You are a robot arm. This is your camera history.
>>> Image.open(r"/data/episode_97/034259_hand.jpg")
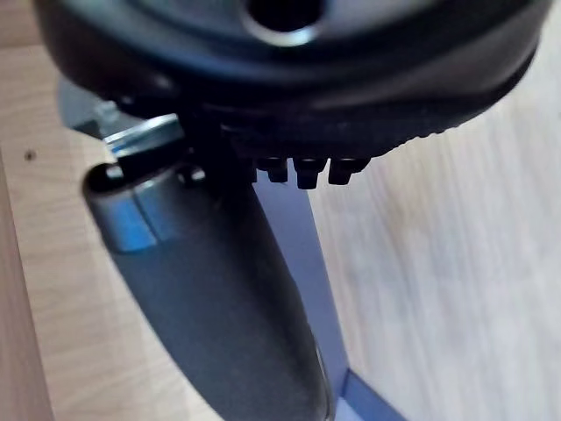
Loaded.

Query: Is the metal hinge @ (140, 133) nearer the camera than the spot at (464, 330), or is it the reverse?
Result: the metal hinge @ (140, 133)
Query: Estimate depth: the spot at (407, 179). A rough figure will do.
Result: 228 mm
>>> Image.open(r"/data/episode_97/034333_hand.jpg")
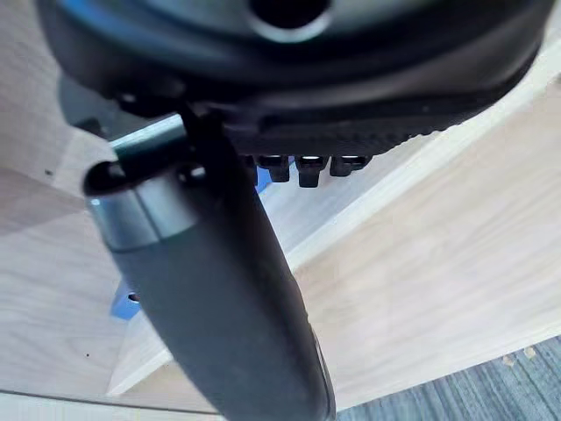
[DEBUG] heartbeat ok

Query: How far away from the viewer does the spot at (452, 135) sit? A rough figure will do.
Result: 115 mm
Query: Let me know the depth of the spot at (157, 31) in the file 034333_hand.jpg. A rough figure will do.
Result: 36 mm
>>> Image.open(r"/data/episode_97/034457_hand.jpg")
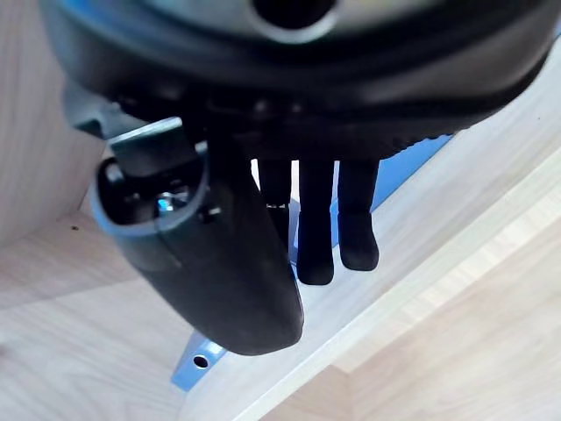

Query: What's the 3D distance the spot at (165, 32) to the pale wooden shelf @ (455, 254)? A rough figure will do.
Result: 172 mm
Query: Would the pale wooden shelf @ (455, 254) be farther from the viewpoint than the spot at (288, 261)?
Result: yes
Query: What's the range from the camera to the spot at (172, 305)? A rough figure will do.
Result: 68 mm
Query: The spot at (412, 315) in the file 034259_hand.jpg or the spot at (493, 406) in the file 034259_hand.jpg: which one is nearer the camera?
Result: the spot at (493, 406) in the file 034259_hand.jpg
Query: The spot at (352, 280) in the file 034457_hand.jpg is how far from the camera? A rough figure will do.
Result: 215 mm
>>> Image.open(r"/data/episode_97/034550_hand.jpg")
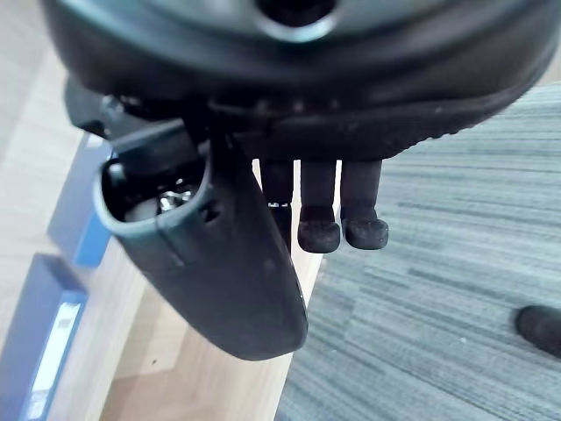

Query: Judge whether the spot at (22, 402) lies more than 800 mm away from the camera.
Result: no
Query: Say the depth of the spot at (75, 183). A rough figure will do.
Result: 492 mm
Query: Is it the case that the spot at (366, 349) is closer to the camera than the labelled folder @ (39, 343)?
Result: no
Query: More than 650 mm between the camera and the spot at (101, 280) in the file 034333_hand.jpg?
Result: no
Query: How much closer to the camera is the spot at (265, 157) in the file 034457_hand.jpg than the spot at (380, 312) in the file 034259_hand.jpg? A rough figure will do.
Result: 262 mm
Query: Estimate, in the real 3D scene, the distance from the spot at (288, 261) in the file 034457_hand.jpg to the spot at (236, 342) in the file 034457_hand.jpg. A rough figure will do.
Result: 29 mm
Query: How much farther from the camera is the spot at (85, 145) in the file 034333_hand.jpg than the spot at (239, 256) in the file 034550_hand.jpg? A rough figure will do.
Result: 408 mm
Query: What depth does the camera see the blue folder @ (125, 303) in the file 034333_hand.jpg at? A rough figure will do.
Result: 423 mm
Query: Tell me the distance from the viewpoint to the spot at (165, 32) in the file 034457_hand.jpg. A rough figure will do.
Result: 37 mm
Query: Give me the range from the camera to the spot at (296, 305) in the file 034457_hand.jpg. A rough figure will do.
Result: 83 mm
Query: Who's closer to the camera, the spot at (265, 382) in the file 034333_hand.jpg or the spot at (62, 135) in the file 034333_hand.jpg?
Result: the spot at (265, 382) in the file 034333_hand.jpg
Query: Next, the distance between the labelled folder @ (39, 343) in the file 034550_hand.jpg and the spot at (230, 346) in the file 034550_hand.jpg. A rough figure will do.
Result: 495 mm
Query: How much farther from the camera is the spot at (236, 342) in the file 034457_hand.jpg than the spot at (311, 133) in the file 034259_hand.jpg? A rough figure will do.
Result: 22 mm
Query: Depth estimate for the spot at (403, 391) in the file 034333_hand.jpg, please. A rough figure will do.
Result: 508 mm
